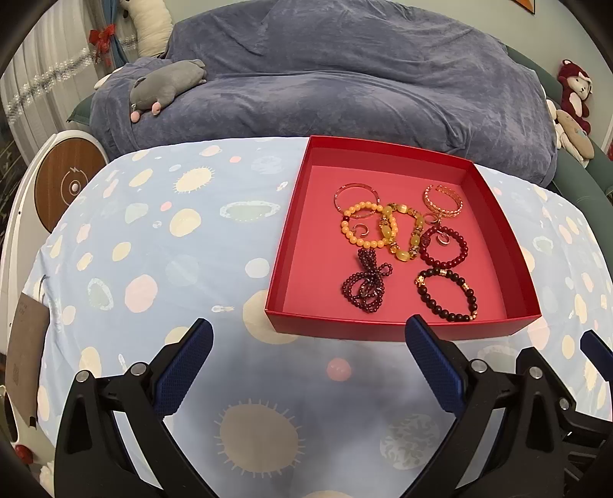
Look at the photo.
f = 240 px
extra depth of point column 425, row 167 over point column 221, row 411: 5.9 inches.
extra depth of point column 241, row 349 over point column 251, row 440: 1.8 inches.
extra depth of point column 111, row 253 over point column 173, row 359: 6.8 inches.
